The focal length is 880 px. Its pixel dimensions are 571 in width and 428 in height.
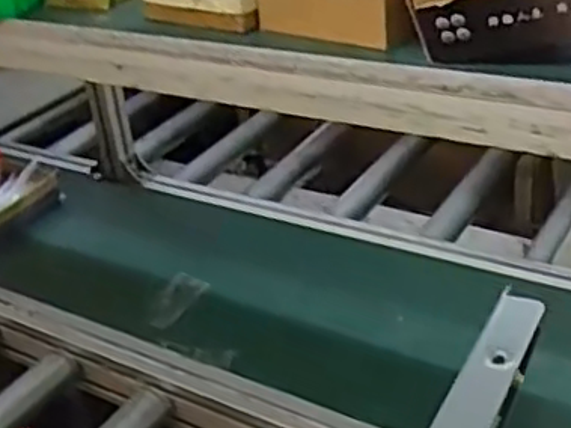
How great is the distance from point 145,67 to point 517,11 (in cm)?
39.5

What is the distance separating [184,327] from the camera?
1.09m

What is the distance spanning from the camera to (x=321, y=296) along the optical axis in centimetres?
119.3

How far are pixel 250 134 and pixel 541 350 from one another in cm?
80.0

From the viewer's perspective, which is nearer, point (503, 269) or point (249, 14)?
point (249, 14)

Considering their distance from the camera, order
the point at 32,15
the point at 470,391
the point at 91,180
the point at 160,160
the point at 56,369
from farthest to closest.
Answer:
the point at 160,160 → the point at 91,180 → the point at 56,369 → the point at 32,15 → the point at 470,391

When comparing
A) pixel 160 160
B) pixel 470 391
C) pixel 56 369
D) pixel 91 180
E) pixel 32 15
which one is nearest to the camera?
pixel 470 391

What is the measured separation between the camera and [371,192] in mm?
1406

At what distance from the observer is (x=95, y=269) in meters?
1.11

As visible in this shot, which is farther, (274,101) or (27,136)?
(27,136)

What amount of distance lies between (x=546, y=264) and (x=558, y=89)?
1.867 feet

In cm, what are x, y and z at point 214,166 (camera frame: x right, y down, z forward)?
(-12.7, -8.5, 155.8)

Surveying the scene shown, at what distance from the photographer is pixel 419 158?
1645 mm

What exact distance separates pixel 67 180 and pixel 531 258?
0.74 meters

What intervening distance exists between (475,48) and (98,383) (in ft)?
2.15

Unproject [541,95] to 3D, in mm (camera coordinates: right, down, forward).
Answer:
(182, -84, 627)

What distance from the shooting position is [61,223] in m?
1.40

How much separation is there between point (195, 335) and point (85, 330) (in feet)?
0.44

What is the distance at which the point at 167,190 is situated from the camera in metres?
1.42

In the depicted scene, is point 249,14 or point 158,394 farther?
point 158,394

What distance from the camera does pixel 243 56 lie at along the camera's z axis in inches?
31.02

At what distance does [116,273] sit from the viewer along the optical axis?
1119 millimetres

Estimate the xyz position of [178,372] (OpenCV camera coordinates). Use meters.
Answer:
(-0.123, 0.183, 1.016)
